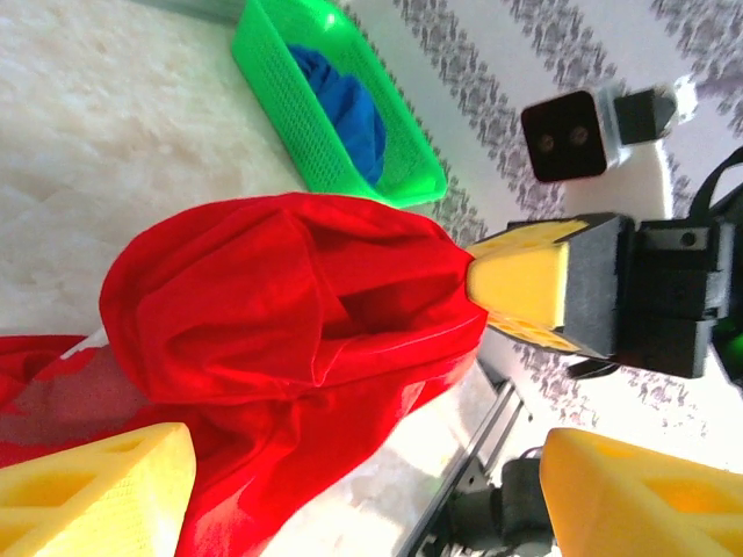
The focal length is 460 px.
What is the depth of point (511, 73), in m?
0.681
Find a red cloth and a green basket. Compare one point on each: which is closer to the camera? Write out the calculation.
Red cloth: at (282, 324), depth ≈ 18.4 cm
Green basket: at (426, 179), depth ≈ 74.8 cm
Compare the depths: 18.4 < 74.8
Closer to the camera: red cloth
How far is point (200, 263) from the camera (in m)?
0.200
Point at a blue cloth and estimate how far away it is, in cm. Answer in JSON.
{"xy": [344, 98], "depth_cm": 64.3}
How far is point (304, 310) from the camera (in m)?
0.182
